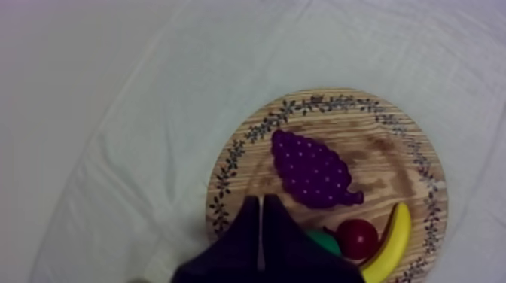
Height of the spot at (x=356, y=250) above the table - 4 cm
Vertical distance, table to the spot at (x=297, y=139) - 4 cm
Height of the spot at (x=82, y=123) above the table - 3 cm
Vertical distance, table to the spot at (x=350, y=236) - 4 cm
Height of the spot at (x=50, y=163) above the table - 6 cm
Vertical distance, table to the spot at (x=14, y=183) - 12 cm
